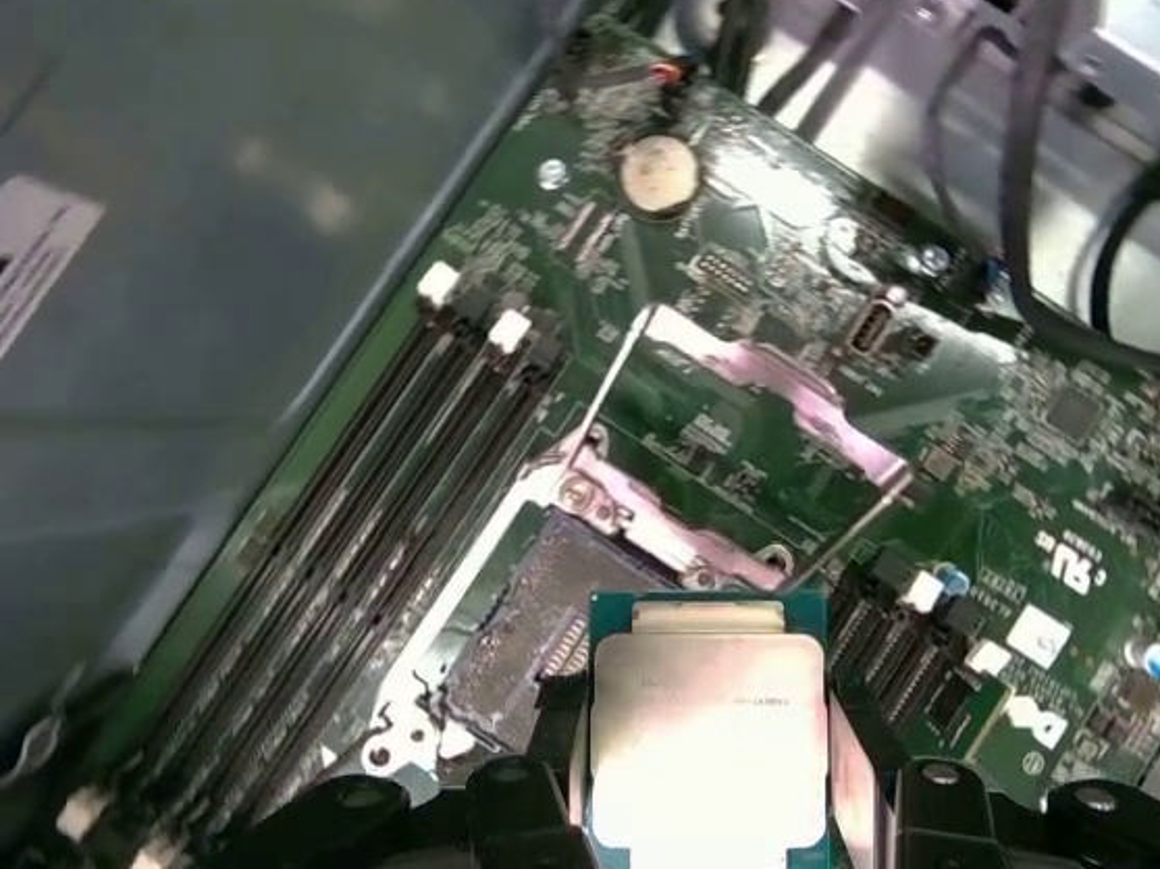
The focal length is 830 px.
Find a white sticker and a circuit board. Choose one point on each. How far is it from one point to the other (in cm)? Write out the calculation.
White sticker: at (1036, 635), depth ≈ 20.8 cm
Circuit board: at (1065, 504), depth ≈ 21.0 cm
Gap across the image ≈ 3.4 cm
Depth gap = 21.0 - 20.8 = 0.2 cm
Straight-line distance = √(gap across the image² + depth gap²) = √(3.4² + 0.2²) = 3.4 cm
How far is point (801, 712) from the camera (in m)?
0.150
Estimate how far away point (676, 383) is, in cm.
21.0
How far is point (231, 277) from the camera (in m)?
0.146
